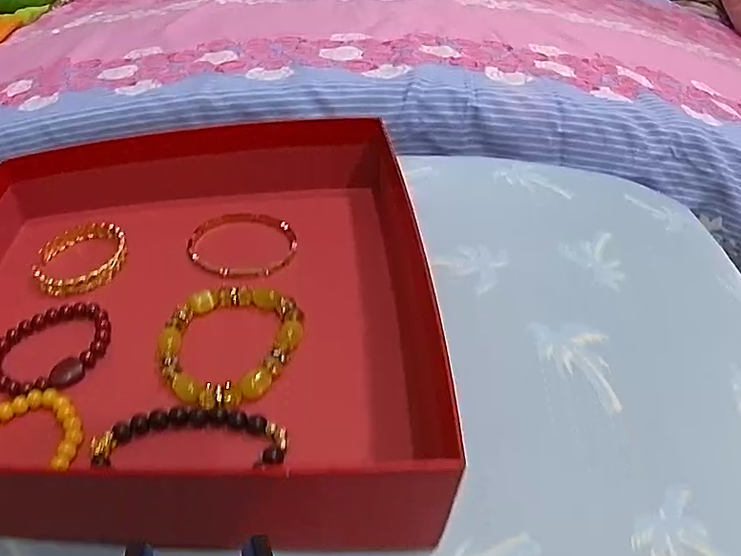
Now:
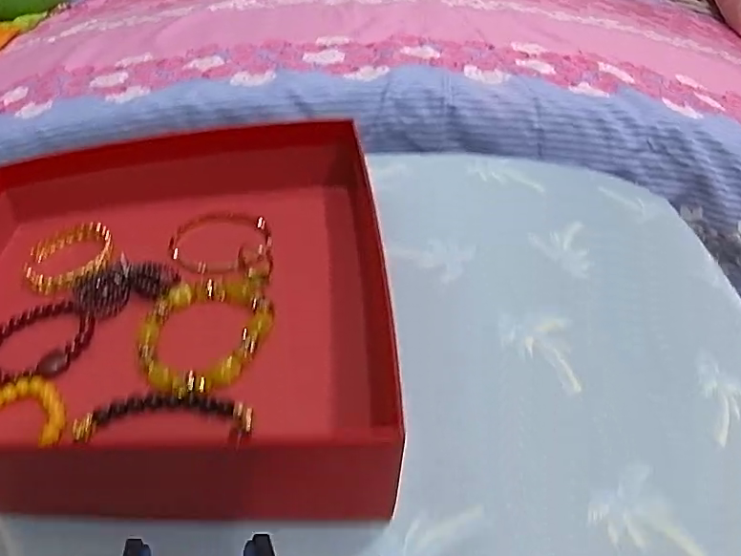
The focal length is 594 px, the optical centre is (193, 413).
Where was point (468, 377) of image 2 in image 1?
[508, 394]
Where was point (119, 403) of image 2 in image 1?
[141, 418]
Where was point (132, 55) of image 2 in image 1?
[140, 48]
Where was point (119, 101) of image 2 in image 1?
[129, 95]
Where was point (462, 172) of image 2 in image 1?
[488, 176]
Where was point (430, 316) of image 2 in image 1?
[466, 328]
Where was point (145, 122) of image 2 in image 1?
[157, 117]
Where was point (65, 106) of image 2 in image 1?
[72, 99]
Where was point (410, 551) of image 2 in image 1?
out of view
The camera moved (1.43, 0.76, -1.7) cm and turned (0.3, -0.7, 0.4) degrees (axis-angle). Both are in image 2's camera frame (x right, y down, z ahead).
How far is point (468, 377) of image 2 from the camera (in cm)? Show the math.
Match in image 1: (508, 394)
Lens distortion: too large to triangulate
Depth ≈ 23.3 cm
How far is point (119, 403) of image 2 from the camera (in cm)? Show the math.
Match in image 1: (141, 418)
Lens distortion: small
Without the rotation = (141, 418) rotated by (-0.3, 0.7, -0.4) degrees = (148, 421)
Parallax in x = 148 - 119 = 29 px
Pixels from centre = 148 - 193 = -45 px
Depth = (focal length · move right - pixels from centre · move ahead) / parallax = (594 · 1.43 - (-45) · (-1.7)) / 29 = (849.42 - 76.5) / 29 = 772.92 / 29 = 26.7 cm
